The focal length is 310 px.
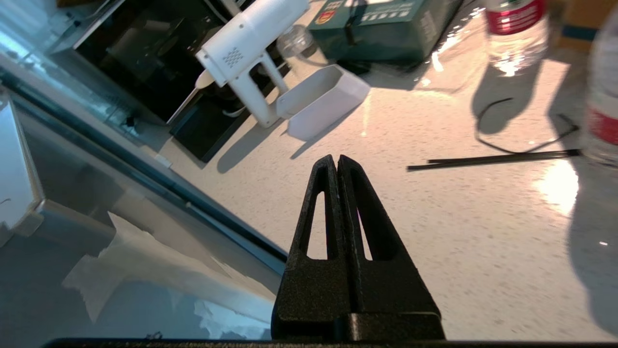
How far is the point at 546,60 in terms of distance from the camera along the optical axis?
1.322 feet

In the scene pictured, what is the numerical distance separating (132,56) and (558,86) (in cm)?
85.5

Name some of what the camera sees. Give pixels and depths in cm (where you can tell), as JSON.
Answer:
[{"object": "white tray", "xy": [323, 98], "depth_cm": 51.7}, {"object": "black cable", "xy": [507, 158]}]

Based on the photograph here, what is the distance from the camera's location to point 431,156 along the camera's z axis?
410 millimetres

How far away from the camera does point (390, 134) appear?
1.532 ft

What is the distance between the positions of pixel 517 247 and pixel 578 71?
9.44 inches

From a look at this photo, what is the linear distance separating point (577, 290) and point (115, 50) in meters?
0.924

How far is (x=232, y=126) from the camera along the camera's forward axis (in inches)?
27.85

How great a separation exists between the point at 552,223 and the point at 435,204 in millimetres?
112

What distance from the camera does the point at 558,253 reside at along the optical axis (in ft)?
0.939

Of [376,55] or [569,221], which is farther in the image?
[376,55]

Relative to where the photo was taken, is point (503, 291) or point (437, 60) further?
point (437, 60)

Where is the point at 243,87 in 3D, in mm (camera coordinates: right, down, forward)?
(-123, -164, 586)

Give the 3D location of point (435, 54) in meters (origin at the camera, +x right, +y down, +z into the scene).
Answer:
(0.212, -0.201, 0.519)

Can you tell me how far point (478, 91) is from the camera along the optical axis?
1.411ft

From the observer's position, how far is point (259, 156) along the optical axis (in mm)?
598

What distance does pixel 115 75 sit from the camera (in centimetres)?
75.2

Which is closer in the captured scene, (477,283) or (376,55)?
(477,283)
